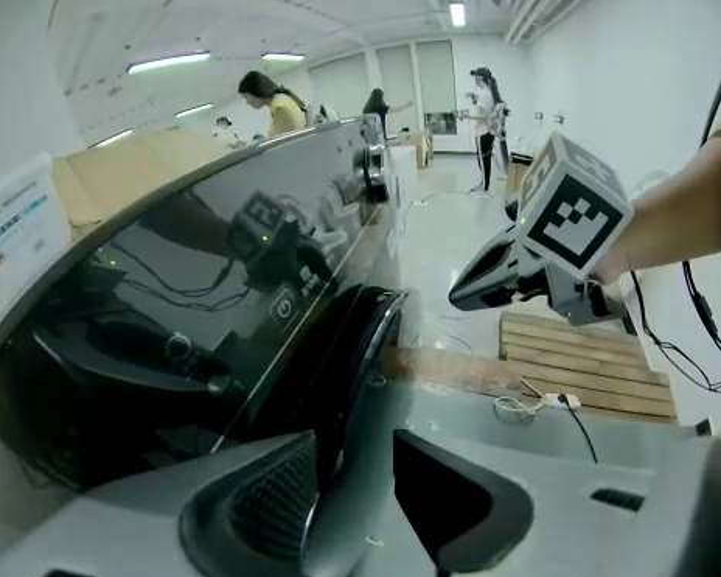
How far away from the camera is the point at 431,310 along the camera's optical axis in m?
1.504

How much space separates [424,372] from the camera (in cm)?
88.9

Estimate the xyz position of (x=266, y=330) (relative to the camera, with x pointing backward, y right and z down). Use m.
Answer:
(-0.120, -0.051, 0.022)

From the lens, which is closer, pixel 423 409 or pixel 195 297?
pixel 195 297

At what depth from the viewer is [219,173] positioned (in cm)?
8.8

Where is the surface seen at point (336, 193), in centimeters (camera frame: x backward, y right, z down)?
(-17.7, -1.8, -7.4)

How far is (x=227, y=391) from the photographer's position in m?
0.090

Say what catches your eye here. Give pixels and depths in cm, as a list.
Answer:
- door [160,330]: 6.6 cm

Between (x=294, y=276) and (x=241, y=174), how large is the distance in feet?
0.197

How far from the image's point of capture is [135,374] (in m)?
0.064

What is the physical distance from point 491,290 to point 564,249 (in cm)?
8.2

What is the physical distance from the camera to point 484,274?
22.9 cm

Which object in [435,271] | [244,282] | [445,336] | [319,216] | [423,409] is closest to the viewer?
[244,282]

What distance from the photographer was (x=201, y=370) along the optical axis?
8.1cm

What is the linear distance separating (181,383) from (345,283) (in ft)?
0.439

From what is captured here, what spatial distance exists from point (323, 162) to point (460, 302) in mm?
193

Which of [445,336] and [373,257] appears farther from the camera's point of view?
[445,336]

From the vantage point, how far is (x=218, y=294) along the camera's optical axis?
8.9cm
